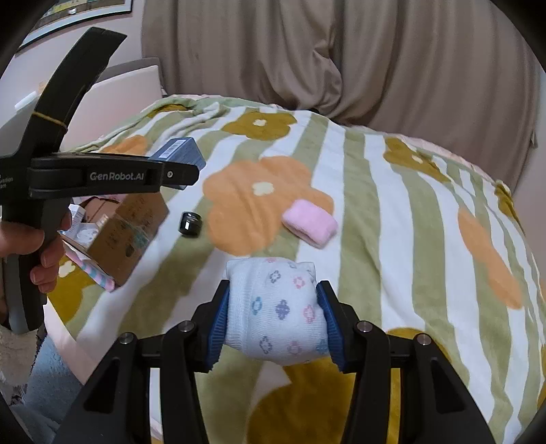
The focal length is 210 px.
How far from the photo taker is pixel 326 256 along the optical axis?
1.037ft

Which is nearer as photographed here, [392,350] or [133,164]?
[392,350]

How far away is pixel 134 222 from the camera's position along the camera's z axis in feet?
0.887

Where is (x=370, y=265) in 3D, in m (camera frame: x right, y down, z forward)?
(0.152, 0.049, 0.301)

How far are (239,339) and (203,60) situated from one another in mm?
1267

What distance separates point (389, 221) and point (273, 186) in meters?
0.231

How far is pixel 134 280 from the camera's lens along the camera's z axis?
0.882ft

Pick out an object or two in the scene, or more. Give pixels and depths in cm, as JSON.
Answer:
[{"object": "sock", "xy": [276, 307], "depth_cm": 9.4}]

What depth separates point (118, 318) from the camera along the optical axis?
0.710 ft

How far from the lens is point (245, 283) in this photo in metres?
0.108

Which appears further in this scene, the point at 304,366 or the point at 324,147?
the point at 324,147

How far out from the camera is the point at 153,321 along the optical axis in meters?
0.223

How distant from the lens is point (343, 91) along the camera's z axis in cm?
69.5

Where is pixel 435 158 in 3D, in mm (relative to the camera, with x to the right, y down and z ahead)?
(613, -283, 575)

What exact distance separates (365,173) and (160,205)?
1.481 ft

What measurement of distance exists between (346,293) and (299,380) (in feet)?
0.457

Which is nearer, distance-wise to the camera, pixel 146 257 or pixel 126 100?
pixel 146 257

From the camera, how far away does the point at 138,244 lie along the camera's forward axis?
288 millimetres
